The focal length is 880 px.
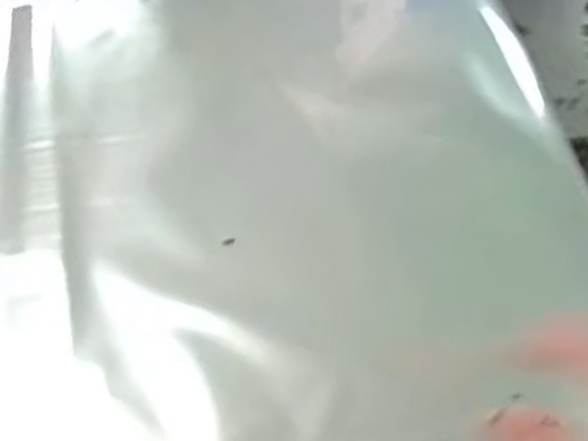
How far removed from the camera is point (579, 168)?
59.1 centimetres

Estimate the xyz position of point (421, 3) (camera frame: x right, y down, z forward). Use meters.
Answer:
(0.090, -0.159, 0.685)

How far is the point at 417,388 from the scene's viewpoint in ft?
1.595

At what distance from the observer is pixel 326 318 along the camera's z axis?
0.508 metres

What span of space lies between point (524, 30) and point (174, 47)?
0.814 ft

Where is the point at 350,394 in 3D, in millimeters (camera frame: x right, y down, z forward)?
(29, 93, 476)

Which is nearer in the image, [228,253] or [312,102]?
[228,253]

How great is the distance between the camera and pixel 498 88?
636 millimetres

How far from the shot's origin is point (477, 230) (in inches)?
22.16

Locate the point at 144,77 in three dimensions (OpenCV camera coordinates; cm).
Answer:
(-10.4, -10.0, 61.3)

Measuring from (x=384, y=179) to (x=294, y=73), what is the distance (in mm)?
105

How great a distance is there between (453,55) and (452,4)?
0.176 feet

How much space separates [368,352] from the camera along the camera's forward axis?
1.625ft

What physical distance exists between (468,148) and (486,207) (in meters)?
0.048

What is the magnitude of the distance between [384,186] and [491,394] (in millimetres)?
153

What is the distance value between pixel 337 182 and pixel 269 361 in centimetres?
14.5

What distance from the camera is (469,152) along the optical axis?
0.600 m

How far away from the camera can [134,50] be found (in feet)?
2.064

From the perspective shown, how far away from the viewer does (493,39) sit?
666 millimetres
